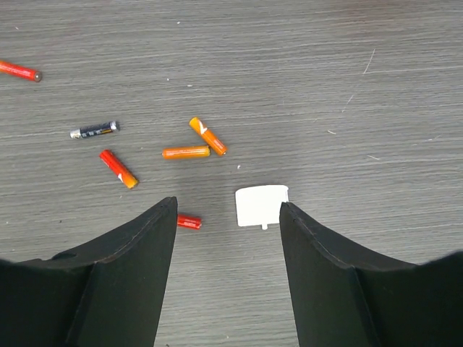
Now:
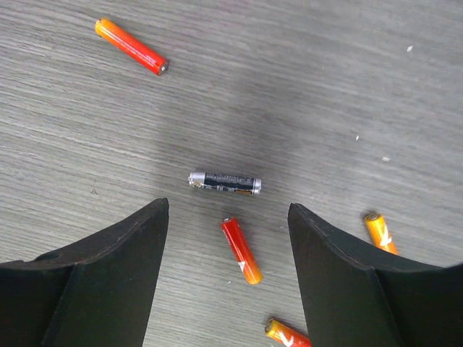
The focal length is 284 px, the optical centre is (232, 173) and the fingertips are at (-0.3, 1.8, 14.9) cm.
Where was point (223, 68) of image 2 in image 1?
[76, 66]
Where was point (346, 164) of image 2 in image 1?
[167, 96]
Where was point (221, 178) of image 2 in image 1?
[90, 127]
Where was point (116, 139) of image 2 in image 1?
[21, 129]
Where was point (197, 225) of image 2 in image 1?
[87, 165]
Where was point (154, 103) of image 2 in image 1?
[39, 99]
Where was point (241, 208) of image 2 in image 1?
[112, 144]
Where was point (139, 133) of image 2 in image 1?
[35, 120]
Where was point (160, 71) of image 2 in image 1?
[36, 79]
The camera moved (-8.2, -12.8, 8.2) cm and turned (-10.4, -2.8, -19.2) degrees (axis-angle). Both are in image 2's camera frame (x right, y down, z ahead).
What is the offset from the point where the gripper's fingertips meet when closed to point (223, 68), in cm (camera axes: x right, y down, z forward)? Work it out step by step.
Match in image 1: (76, 66)
Lens distortion: small
With the camera's turn undone = (76, 66) rotated by (10.4, 2.8, 19.2) degrees = (134, -43)
Parallax in y = -43 - 68 = -111 px
Pixels from centre = -43 - 173 = -216 px
Depth = (focal length * move down - pixels from centre * move ahead) / parallax = (284 * (-12.8) - (-216) * 8.2) / (-111) = (-3635.2 - (-1771.2)) / (-111) = -1864 / (-111) = 16.8 cm
Right of the camera = (x - centre x) * depth / focal length = (223 - 232) * 16.8 / 284 = -0.5 cm
Down from the camera = (y - centre y) * depth / focal length = (68 - 173) * 16.8 / 284 = -6.2 cm
From the fingertips = (right, down, depth) - fingertips = (-0.5, -6.2, 16.8) - (-0.3, 1.8, 14.9) = (-0.2, -8.0, 1.9) cm
Between the fingers? no
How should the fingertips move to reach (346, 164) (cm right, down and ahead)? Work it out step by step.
Match in image 1: (167, 96)
Lens distortion: small
With the camera's turn undone = (167, 96) rotated by (10.4, 2.8, 19.2) degrees = (217, 22)
Parallax in y = 22 - 164 = -142 px
Pixels from centre = 22 - 173 = -151 px
Depth = (focal length * move down - pixels from centre * move ahead) / parallax = (284 * (-12.8) - (-151) * 8.2) / (-142) = (-3635.2 - (-1238.2)) / (-142) = -2397 / (-142) = 16.9 cm
Right of the camera = (x - centre x) * depth / focal length = (346 - 232) * 16.9 / 284 = 6.8 cm
Down from the camera = (y - centre y) * depth / focal length = (164 - 173) * 16.9 / 284 = -0.5 cm
From the fingertips = (right, down, depth) - fingertips = (6.8, -0.5, 16.9) - (-0.3, 1.8, 14.9) = (7.1, -2.3, 2.0) cm
Between the fingers? no
